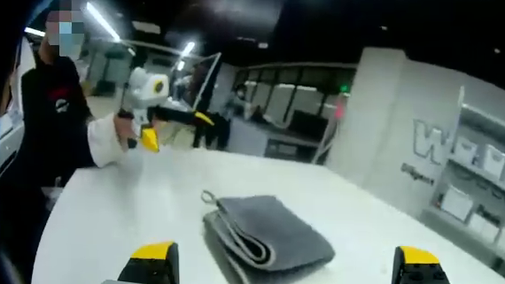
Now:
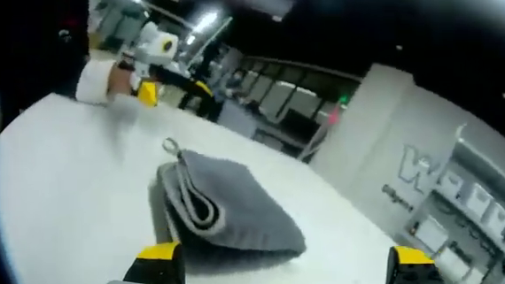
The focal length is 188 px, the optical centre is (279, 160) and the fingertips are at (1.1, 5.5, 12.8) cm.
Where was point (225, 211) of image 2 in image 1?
[273, 247]
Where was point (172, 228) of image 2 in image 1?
[236, 267]
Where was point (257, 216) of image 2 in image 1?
[295, 240]
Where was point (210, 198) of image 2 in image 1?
[258, 239]
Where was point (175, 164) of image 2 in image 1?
[217, 212]
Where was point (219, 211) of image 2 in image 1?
[268, 248]
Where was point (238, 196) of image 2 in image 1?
[276, 226]
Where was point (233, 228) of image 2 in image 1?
[281, 257]
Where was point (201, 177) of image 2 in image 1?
[242, 218]
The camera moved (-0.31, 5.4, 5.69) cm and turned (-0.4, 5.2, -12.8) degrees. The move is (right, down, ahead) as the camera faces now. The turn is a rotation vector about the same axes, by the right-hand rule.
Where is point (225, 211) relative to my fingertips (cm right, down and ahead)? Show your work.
Match in image 1: (273, 247)
Lens distortion: too large to triangulate
Depth: about 14.7 cm
Right of the camera: about -4.5 cm
Down from the camera: about 4.2 cm
From the fingertips = (right, down, depth) - fingertips = (-4.5, 4.2, 14.7) - (1.1, 5.5, 12.8) = (-5.6, -1.3, 1.9) cm
Between the fingers? no
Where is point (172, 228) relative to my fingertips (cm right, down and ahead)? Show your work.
Match in image 1: (236, 267)
Lens distortion: too large to triangulate
Depth: about 14.3 cm
Right of the camera: about -9.8 cm
Down from the camera: about 6.2 cm
From the fingertips = (right, down, depth) - fingertips = (-9.8, 6.2, 14.3) - (1.1, 5.5, 12.8) = (-10.9, 0.7, 1.5) cm
Between the fingers? no
